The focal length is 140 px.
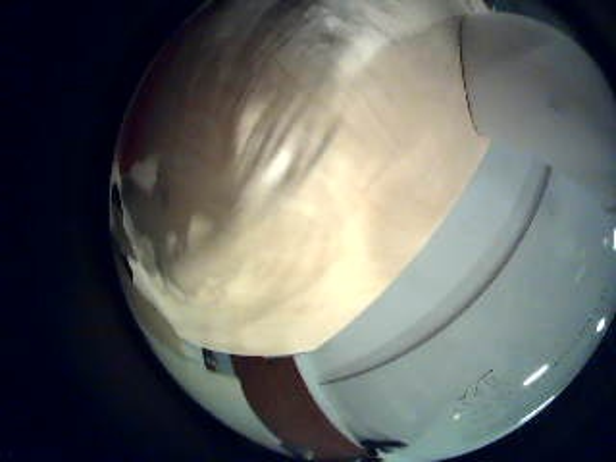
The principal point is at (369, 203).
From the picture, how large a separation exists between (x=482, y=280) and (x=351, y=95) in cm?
65.9

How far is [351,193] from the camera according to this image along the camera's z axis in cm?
9.2

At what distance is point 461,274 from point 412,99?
62.2 cm

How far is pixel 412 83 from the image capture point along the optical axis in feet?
0.242

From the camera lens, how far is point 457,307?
437 mm

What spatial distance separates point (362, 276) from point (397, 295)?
586mm

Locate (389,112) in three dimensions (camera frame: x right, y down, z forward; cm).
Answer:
(1.2, -5.4, 7.7)

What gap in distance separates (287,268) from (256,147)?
8.5cm

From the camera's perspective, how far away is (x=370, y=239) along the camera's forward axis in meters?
0.126

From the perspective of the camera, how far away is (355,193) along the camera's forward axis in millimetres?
94

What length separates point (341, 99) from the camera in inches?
2.40

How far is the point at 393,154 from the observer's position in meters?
0.095

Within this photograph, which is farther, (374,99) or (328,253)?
(328,253)

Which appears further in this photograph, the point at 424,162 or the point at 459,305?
the point at 459,305

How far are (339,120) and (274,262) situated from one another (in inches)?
3.93

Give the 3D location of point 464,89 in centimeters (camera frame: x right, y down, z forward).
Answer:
(9.0, -10.7, 9.6)

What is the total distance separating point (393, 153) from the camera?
94 millimetres

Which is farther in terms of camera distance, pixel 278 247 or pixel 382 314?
pixel 382 314

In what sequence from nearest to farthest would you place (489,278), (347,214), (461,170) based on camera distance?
(347,214)
(461,170)
(489,278)

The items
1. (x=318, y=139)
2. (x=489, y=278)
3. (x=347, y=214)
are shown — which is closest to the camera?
(x=318, y=139)

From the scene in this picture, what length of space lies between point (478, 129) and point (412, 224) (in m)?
0.136

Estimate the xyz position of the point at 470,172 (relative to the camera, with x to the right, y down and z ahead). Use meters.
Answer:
(0.142, -0.044, 0.176)

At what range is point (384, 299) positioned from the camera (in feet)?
2.080
